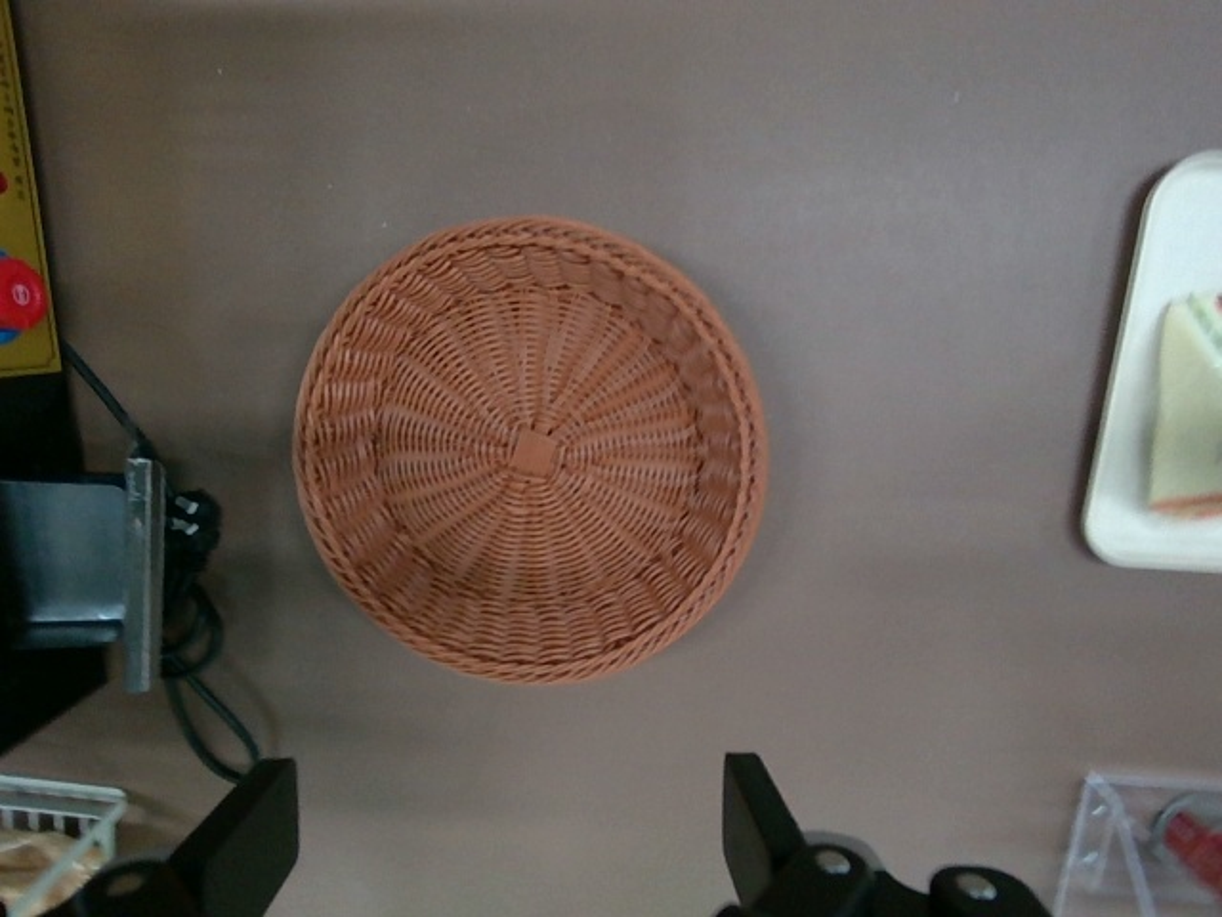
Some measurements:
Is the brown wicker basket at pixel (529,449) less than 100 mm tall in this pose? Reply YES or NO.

YES

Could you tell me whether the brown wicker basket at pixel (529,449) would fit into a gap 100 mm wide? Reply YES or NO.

NO

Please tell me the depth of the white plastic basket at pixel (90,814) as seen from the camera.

556 mm

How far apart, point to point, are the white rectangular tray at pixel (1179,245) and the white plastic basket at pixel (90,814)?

860 mm

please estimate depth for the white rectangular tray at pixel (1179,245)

468 mm

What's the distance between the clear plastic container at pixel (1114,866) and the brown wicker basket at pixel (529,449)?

547 mm

